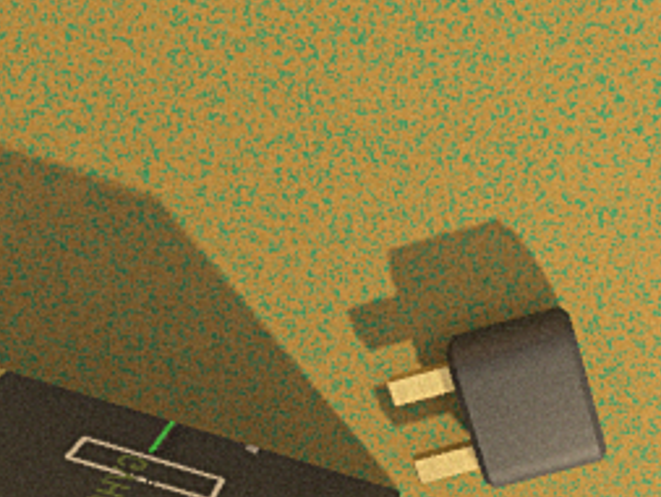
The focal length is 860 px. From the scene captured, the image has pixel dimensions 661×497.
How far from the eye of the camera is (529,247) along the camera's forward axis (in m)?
0.209

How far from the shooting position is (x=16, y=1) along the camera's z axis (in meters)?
0.213

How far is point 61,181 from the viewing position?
0.730 feet

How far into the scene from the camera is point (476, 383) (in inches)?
7.88

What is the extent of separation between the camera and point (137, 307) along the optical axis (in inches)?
8.99

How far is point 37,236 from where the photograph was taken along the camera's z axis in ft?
0.746

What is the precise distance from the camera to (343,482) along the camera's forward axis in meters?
0.227
